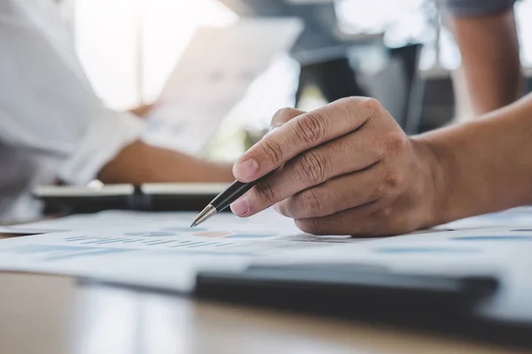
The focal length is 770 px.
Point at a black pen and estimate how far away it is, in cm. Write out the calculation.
Pixel: (223, 200)
Edge pixels: (191, 225), (263, 177)
Size in the image = √((263 − 191)² + (225 − 177)²) = 87 px
True size ≈ 5.5 cm
Distance from the camera = focal length × true size / size in the image = 770 × 5.5 / 87 = 48.7 cm
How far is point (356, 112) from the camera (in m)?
0.501
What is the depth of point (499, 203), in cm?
57.9
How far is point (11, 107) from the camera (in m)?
0.702
